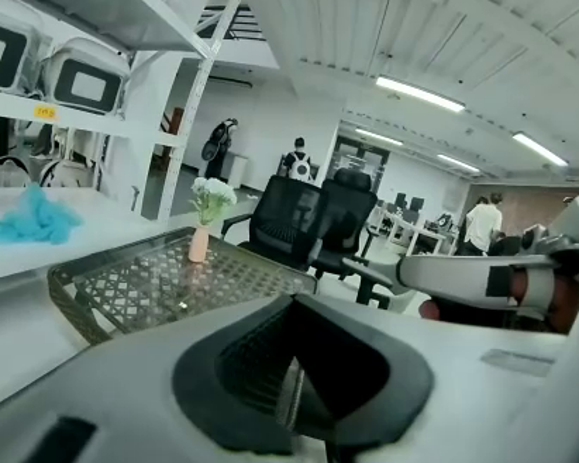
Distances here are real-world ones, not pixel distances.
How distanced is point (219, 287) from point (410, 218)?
13.351 feet

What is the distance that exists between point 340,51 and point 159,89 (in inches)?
101.83

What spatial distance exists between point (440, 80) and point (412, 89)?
26.08 inches

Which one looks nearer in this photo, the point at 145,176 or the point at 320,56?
the point at 145,176

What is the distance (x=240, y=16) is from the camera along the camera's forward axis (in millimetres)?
2883

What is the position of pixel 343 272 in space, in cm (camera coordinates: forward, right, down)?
(145.8, 36.6, 28.6)

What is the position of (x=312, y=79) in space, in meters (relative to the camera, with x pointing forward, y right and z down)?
(3.174, 0.416, -2.689)

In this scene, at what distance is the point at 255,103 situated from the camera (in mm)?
3927

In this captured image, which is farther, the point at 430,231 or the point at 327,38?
the point at 430,231

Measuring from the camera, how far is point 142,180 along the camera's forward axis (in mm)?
1141

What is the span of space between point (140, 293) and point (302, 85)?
166.93 inches

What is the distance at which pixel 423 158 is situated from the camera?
4.042 metres

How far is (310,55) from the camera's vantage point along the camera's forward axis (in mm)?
2578

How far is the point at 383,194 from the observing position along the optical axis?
4261mm

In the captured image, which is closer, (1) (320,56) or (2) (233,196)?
(2) (233,196)

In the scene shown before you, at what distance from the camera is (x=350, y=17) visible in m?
1.557

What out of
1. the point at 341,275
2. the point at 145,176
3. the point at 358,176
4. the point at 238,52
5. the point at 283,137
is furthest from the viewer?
the point at 283,137

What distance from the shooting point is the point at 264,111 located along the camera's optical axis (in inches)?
156.13

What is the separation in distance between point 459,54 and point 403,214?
297.3cm

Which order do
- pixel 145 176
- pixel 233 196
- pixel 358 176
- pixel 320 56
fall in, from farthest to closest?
pixel 320 56
pixel 358 176
pixel 145 176
pixel 233 196

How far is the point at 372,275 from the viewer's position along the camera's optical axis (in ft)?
2.841

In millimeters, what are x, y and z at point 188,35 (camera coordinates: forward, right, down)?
(538, -383, -711)

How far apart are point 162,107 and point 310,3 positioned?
6.625ft
